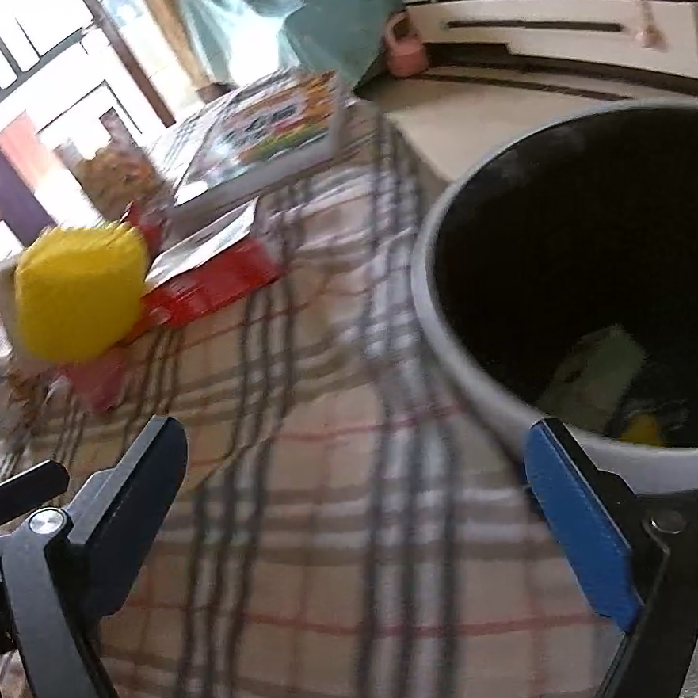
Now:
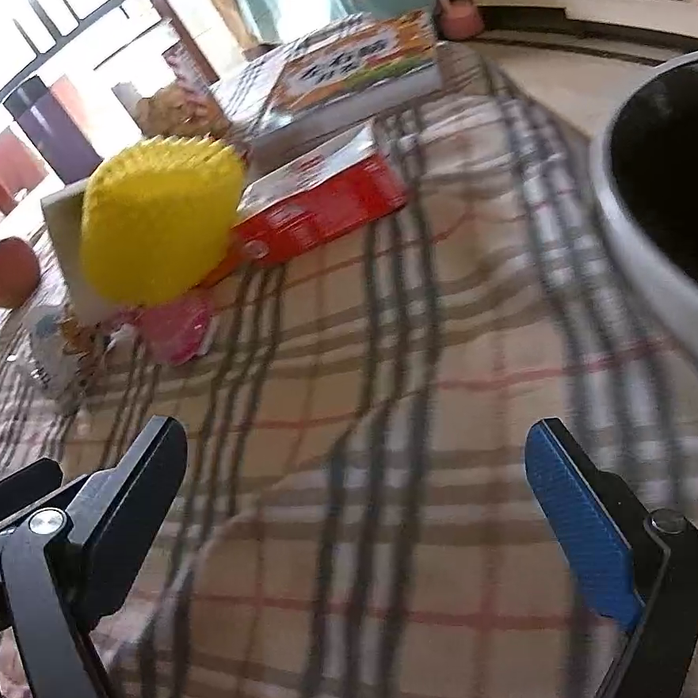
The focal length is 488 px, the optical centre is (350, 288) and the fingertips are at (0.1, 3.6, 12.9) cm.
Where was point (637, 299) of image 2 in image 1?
[439, 368]
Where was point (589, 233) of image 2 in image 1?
[408, 309]
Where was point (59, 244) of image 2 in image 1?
out of view
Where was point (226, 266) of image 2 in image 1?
[139, 328]
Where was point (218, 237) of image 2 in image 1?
[129, 304]
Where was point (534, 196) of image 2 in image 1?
[378, 270]
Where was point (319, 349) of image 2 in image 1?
[204, 402]
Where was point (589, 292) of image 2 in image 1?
[396, 363]
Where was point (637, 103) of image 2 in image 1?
[483, 177]
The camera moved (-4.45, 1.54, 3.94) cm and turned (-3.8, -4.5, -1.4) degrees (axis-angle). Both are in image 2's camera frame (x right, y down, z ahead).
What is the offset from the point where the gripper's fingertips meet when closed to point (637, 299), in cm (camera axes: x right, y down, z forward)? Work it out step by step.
In image 1: (439, 368)
Lens distortion: too large to triangulate
Estimated depth ≈ 13.1 cm
Right of the camera ≈ 8.8 cm
Down from the camera ≈ 0.4 cm
From the fingertips = (right, down, depth) - fingertips = (8.8, 0.4, 13.1) - (0.1, 3.6, 12.9) = (8.7, -3.2, 0.2) cm
Between the fingers? no
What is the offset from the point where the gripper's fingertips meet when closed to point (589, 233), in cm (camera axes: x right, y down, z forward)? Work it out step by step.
In image 1: (408, 309)
Lens distortion: too large to triangulate
Estimated depth ≈ 15.5 cm
Right of the camera ≈ 8.3 cm
Down from the camera ≈ -1.9 cm
From the fingertips = (right, down, depth) - fingertips = (8.3, -1.9, 15.5) - (0.1, 3.6, 12.9) = (8.2, -5.5, 2.6) cm
Between the fingers? no
